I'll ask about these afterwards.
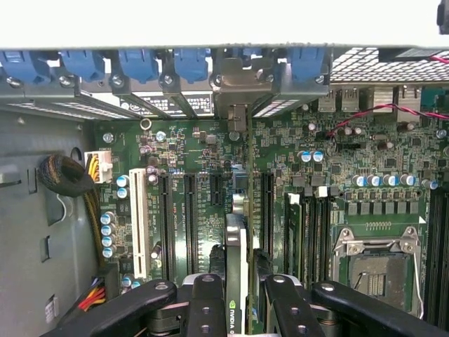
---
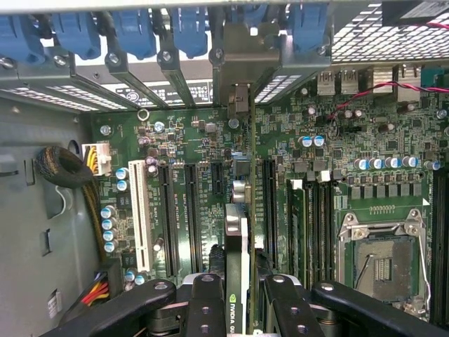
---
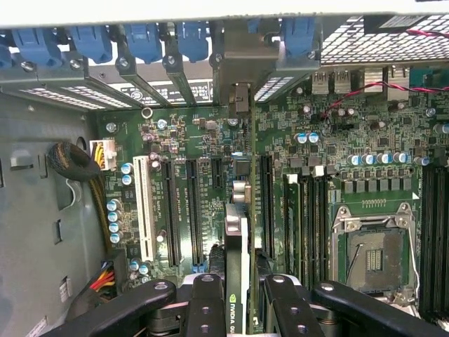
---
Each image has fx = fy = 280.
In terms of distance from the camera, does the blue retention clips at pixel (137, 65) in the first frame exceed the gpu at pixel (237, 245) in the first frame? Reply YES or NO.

NO

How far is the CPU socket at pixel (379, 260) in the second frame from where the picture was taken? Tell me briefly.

23.2 centimetres from the camera.

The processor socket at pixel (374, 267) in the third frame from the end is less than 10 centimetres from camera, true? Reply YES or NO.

NO

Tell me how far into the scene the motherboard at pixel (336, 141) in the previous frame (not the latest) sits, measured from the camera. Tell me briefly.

About 22.2 centimetres.

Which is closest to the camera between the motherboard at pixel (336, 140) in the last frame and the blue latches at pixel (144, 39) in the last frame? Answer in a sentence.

The blue latches are closer to the camera.

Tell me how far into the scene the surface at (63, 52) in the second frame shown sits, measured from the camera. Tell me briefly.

10.3 centimetres from the camera.

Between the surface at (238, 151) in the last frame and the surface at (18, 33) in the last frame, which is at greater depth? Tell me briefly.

The surface at (238, 151) in the last frame, by depth.

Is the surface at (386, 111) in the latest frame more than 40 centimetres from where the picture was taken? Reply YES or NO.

NO

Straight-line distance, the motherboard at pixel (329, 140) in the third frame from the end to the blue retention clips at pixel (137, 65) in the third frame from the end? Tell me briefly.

approx 17.1 centimetres

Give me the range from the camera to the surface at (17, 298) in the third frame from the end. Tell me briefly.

14.3 centimetres, roughly.

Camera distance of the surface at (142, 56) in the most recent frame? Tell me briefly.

11.0 centimetres, roughly.

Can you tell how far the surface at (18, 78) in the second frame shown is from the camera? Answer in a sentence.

That's 10.7 centimetres.

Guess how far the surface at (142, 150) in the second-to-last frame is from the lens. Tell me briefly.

Somewhere near 21.7 centimetres.

